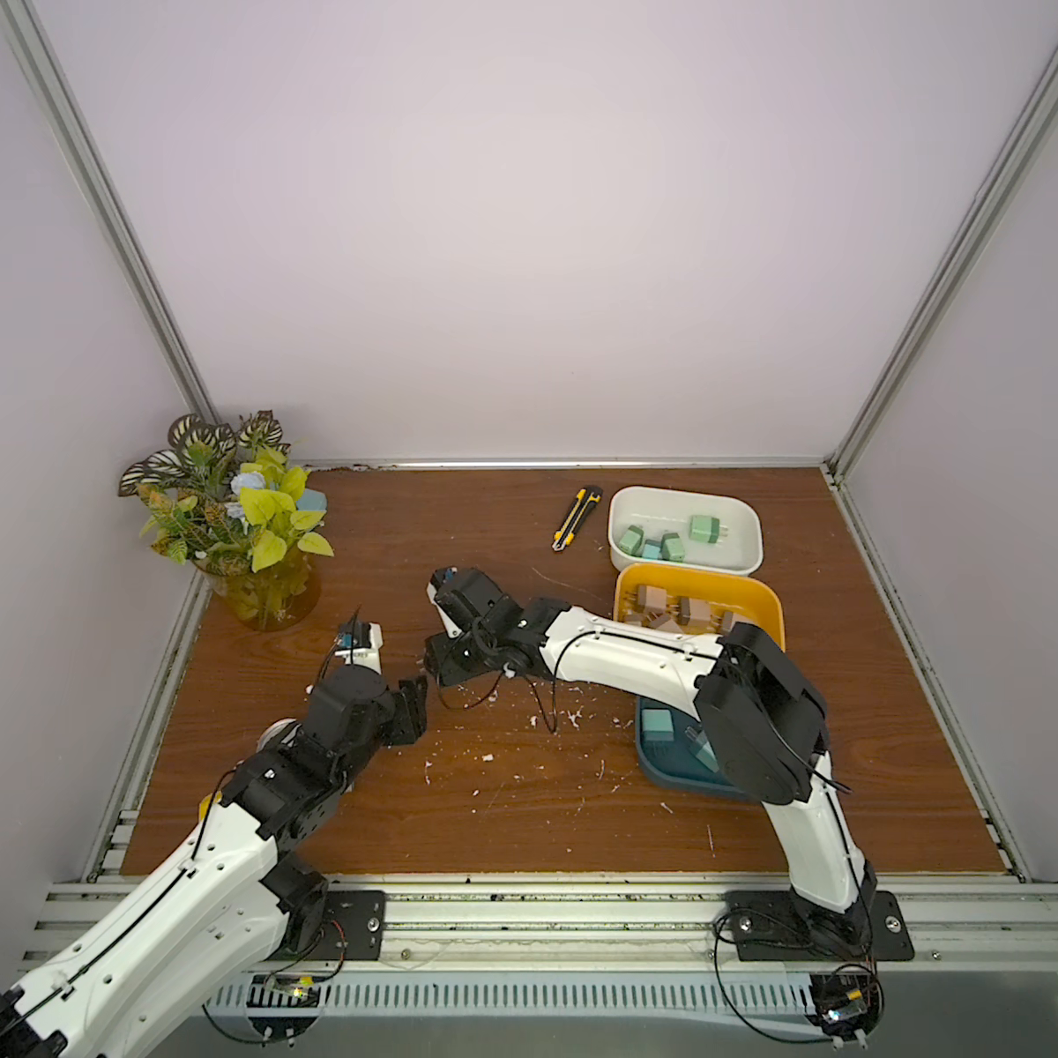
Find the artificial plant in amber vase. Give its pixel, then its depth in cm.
(249, 515), 81.9 cm
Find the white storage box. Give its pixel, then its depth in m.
(676, 528), 1.111 m
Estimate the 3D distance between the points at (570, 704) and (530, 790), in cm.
13.6
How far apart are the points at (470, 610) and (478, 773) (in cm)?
29.0
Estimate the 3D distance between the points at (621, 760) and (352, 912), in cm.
38.6
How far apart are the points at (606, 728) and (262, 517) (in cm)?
55.5
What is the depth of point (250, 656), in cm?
98.5
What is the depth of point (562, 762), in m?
0.875
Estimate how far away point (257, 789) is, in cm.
56.7
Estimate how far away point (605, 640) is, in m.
0.609
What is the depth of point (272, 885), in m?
0.647
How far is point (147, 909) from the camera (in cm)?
47.4
